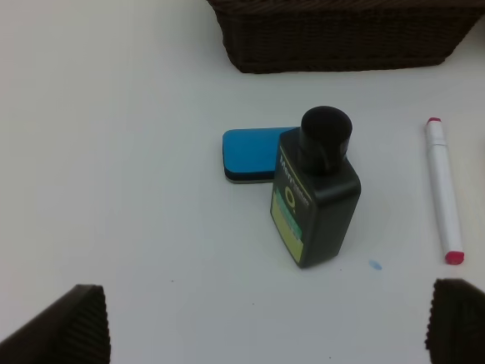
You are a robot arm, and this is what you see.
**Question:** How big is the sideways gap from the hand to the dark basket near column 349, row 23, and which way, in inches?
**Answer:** right: 3.4 inches

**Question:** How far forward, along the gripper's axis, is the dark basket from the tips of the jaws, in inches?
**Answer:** 15.1 inches

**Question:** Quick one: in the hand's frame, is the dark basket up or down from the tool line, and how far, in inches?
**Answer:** up: 0.8 inches

